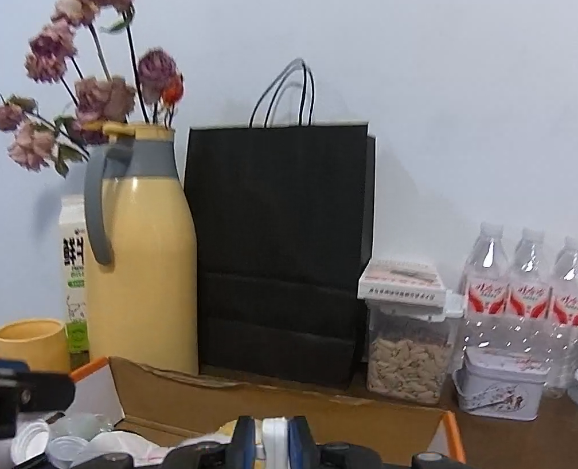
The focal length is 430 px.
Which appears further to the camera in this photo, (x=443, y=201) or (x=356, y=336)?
(x=443, y=201)

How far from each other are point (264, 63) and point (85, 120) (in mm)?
290

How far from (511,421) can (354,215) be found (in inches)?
12.32

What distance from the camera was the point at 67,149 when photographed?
22.39 inches

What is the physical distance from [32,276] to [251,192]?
606mm

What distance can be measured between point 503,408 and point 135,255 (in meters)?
0.458

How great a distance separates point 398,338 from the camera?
482 mm

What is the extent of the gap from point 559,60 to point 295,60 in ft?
1.328

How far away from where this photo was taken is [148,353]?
44.8 cm

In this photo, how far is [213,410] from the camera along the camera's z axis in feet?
1.187

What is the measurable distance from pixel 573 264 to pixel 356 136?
34.1 cm

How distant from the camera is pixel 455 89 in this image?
562 mm

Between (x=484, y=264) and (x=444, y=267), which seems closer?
(x=484, y=264)

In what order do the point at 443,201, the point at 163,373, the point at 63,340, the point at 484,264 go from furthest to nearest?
the point at 443,201 > the point at 484,264 > the point at 63,340 > the point at 163,373

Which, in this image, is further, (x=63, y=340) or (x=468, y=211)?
(x=468, y=211)

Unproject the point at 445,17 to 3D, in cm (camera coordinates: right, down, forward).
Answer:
(23.2, -33.9, 55.6)

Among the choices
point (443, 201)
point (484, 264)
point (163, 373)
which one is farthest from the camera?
point (443, 201)

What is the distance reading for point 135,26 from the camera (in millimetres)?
710

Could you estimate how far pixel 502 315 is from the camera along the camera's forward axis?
0.511m

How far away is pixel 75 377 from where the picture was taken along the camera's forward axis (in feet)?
1.096

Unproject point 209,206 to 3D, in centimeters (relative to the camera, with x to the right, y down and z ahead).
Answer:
(-10.7, -4.0, 57.2)

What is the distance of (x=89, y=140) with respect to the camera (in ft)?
1.707

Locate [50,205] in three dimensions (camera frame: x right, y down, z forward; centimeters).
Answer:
(-49.4, -8.1, 79.8)
